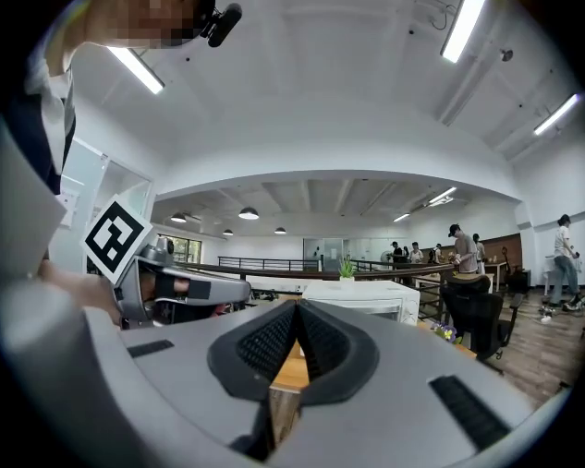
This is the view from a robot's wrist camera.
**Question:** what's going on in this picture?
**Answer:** A wide-angle gripper view of a large indoor workspace, with a person close by at the upper left and several people in the background.

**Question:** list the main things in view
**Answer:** gripper jaws, square marker, white box-shaped object, green plant, black office chair, railing, ceiling lights, people

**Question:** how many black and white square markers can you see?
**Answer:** There is one black and white square marker.

**Question:** Quick sanity check: the spot @ (362, 297) more than 0.96 ft out from the camera? True or false?
**Answer:** true

**Question:** Report the depth value at the surface at (173, 160). I need it in feet. Roughly is fine.
**Answer:** 7 ft

**Question:** For this image, determine the depth of the surface at (169, 179). I need it in feet. Roughly is fine.
**Answer:** 7 ft

